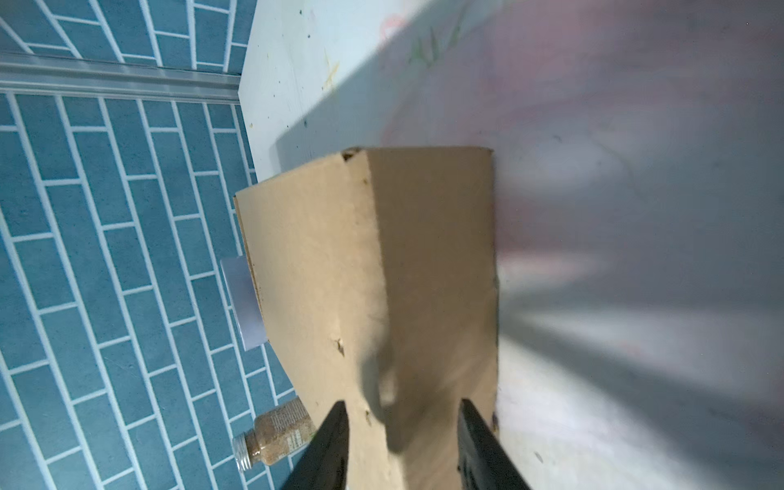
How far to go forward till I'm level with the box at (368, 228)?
about 0.006 meters

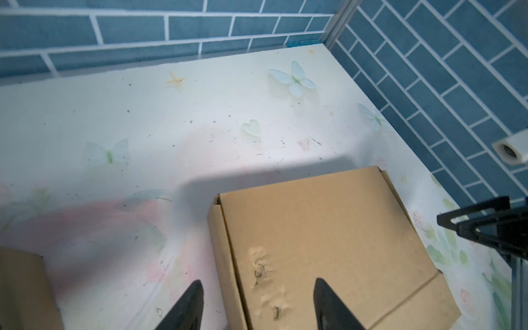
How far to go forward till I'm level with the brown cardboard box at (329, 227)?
about 0.109 meters

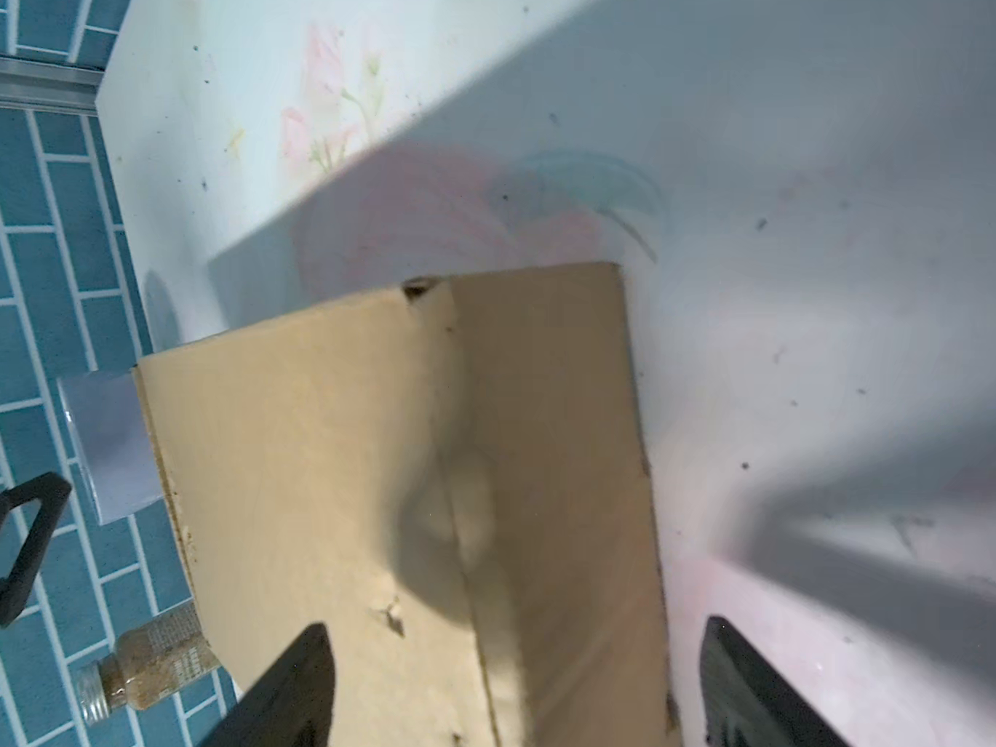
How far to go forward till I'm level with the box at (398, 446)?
about 0.014 meters

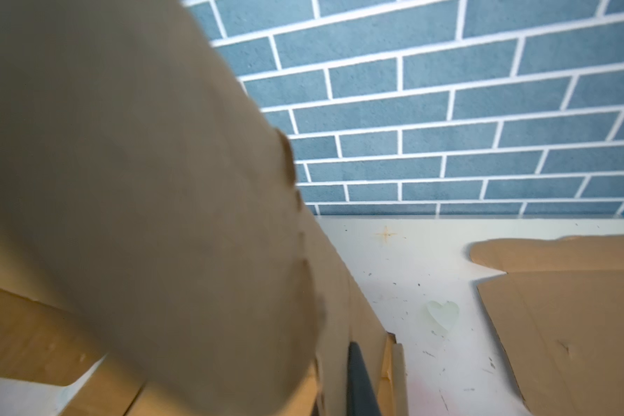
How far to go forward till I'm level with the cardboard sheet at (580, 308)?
about 0.117 meters

